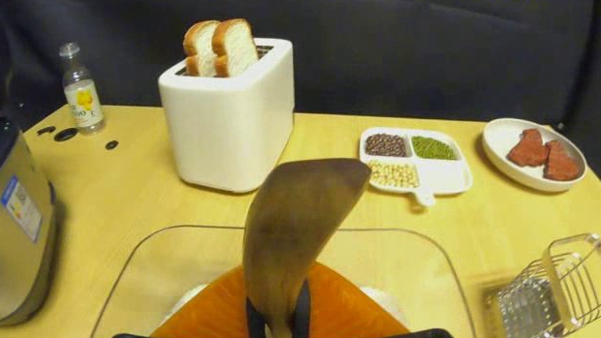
what depth is the point at x=326, y=139 at
=> 0.506 meters
Is the separation between the point at x=543, y=140 and the camera under 0.25 meters?
=> No
The wooden spoon near x=294, y=224 from the desk near x=118, y=186, distance?
=> 0.392 meters
Quick one: depth of the desk near x=118, y=186?
=> 0.392 meters
Is the wooden spoon near x=294, y=224 more than 0.04 meters from where the picture was taken?
=> Yes
Which is more close to camera, the point at x=422, y=31 or the point at x=226, y=44?
=> The point at x=226, y=44
What's farther from the viewpoint: the point at x=451, y=260 or the point at x=513, y=77?
=> The point at x=513, y=77
